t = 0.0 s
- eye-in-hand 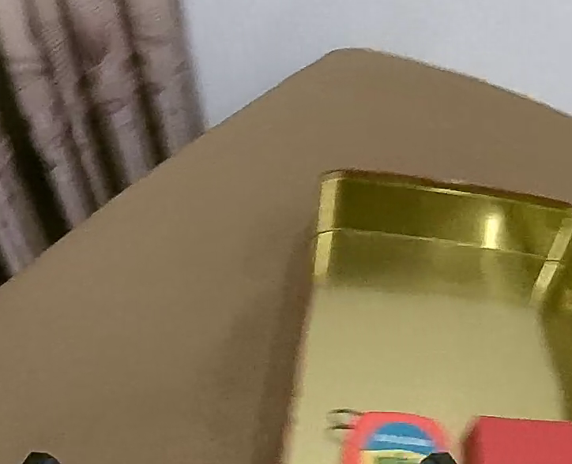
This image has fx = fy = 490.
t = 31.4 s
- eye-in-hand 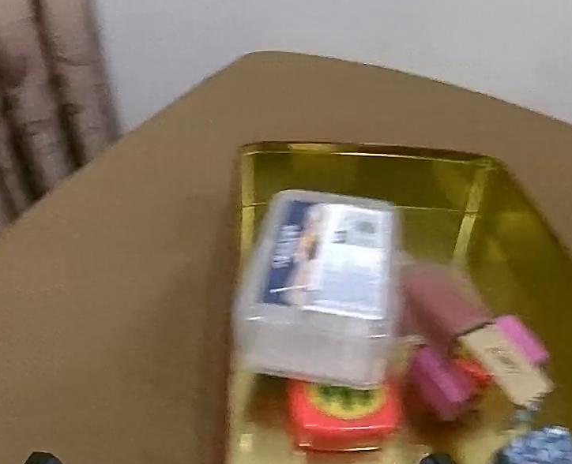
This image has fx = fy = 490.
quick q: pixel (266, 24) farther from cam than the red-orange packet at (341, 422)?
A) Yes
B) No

A) Yes

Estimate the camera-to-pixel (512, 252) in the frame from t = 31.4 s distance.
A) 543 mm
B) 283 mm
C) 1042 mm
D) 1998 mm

B) 283 mm

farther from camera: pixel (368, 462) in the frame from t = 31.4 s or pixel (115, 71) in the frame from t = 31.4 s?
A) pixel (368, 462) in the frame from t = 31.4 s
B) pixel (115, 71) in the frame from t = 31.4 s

B) pixel (115, 71) in the frame from t = 31.4 s

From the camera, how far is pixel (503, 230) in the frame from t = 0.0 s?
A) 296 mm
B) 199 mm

A) 296 mm

